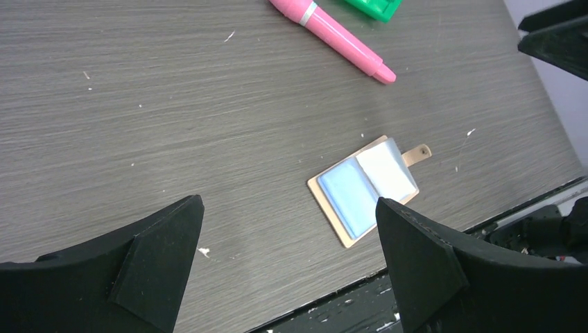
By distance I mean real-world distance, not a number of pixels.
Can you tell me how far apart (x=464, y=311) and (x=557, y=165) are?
72.4 centimetres

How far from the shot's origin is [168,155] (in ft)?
1.159

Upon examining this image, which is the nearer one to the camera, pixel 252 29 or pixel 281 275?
pixel 281 275

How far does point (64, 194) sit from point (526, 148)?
75.1 centimetres

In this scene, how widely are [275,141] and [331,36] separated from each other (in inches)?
7.36

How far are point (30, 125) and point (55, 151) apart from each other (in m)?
0.037

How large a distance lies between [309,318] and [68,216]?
28.8 centimetres

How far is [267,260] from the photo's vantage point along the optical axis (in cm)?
36.1

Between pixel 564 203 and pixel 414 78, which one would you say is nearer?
pixel 414 78

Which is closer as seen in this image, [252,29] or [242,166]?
[242,166]

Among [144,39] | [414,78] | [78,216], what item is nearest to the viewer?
[78,216]

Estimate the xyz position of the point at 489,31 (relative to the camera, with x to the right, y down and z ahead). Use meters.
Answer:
(0.426, -0.295, 0.644)

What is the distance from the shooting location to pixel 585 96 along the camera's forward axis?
627 mm

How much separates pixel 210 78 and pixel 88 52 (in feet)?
0.466

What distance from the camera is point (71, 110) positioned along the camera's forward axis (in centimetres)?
33.0

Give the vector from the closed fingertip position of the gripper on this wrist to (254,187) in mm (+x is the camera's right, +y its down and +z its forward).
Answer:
(-46, 7, 229)

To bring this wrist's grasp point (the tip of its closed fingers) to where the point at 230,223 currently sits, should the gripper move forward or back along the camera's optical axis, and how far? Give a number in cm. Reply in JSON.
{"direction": "forward", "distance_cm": 20.9}

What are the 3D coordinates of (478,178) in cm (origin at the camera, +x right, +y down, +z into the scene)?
(32.2, 2.0, 51.7)

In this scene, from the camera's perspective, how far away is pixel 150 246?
9.6 centimetres

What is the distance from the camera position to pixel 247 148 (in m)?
0.389

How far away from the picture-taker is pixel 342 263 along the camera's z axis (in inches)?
15.46

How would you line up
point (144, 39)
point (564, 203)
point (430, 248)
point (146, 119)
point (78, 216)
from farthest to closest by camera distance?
1. point (564, 203)
2. point (144, 39)
3. point (146, 119)
4. point (78, 216)
5. point (430, 248)

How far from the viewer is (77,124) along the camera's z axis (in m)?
0.329

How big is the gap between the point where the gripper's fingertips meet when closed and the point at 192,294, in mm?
239

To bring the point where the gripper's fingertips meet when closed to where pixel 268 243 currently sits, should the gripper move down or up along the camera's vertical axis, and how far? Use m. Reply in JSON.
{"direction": "down", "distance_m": 0.075}

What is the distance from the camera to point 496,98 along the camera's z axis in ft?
1.941

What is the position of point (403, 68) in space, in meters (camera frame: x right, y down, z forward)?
(0.192, -0.173, 0.523)
